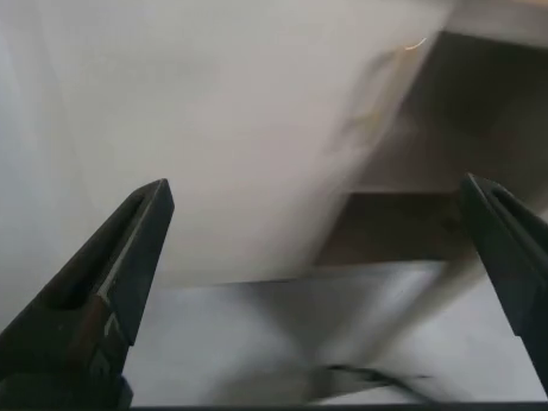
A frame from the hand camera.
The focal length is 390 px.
Need depth of the point at (222, 26) from the camera.
around 321mm
What depth would a depth sensor at the camera report for the point at (162, 355)?
around 771mm
Compute the depth of the point at (414, 370) in camera coordinates.
around 865mm
From the viewpoint of this shot, is the point at (284, 374) under 2000mm away? Reply YES or NO.
YES
How far off is the point at (96, 31) from whoever took this picture?
around 305mm
